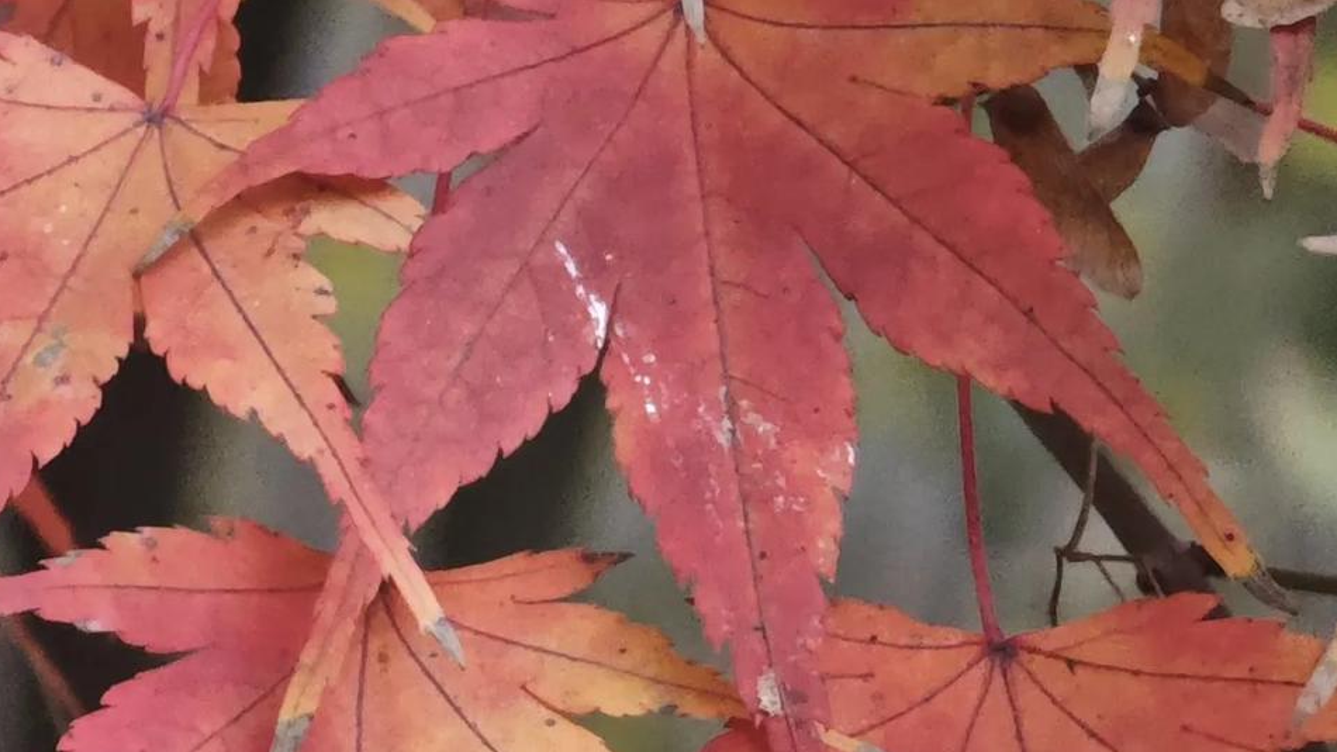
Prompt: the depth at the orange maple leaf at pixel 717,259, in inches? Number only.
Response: 5.0

